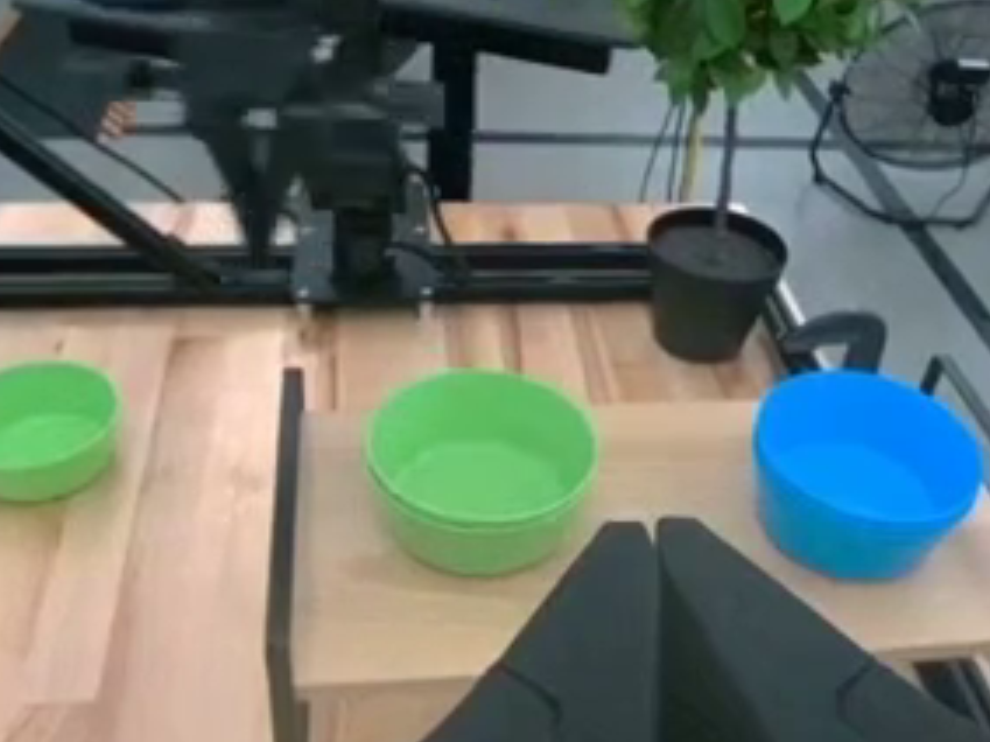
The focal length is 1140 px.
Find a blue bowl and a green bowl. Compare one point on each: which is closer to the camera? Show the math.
Blue bowl: at (862, 449), depth ≈ 63.1 cm
Green bowl: at (33, 421), depth ≈ 82.8 cm
Depths: 63.1 < 82.8
Closer to the camera: blue bowl
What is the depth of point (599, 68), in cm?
121.7
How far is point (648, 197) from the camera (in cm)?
291.0
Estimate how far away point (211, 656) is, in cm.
69.4
